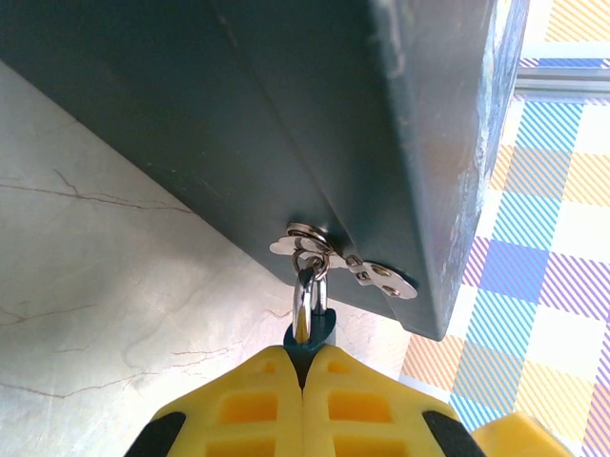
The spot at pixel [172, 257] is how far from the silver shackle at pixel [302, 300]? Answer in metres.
roughly 0.05 metres

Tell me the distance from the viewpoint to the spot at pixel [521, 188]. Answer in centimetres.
roughly 64 centimetres

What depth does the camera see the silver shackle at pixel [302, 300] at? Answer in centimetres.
roughly 9 centimetres

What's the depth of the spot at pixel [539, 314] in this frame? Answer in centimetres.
roughly 58 centimetres

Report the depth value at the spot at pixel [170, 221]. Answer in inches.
roughly 4 inches

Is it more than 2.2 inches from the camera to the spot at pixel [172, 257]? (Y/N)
Y

